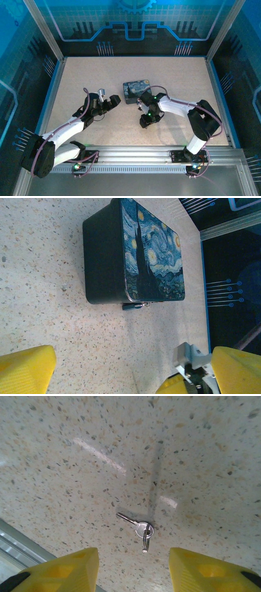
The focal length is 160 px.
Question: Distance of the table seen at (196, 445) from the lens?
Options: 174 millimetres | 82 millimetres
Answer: 82 millimetres

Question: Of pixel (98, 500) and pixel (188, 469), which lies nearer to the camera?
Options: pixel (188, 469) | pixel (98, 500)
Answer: pixel (188, 469)

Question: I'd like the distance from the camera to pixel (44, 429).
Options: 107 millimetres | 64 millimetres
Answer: 107 millimetres

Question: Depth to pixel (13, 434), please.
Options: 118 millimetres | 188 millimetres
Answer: 118 millimetres

